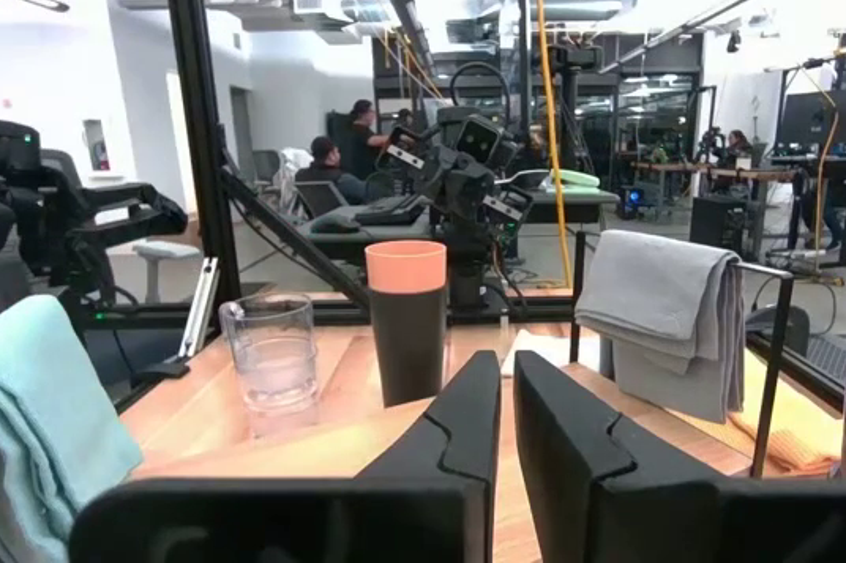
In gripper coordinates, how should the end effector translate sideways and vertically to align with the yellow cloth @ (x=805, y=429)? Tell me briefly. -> It's 26.1 cm to the right and 19.5 cm down.
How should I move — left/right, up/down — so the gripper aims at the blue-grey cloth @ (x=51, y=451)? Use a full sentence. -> Lining up the fingers on the blue-grey cloth @ (x=51, y=451) means moving them 19.7 cm to the left and 9.6 cm down.
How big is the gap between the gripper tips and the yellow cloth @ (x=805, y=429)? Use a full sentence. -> The yellow cloth @ (x=805, y=429) is located 40.5 cm from the end effector's fingertips.
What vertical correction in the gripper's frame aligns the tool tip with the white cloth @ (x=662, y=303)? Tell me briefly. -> Shift 8.9 cm down.
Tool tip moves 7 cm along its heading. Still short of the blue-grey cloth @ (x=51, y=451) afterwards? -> yes
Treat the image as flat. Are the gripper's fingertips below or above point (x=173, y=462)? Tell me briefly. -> In the image, the gripper's fingertips are above point (x=173, y=462).
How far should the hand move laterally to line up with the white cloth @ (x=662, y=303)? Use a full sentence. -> The left/right displacement of the white cloth @ (x=662, y=303) relative to the tool tip is 13.3 cm to the right.
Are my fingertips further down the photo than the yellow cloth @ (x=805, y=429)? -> No.
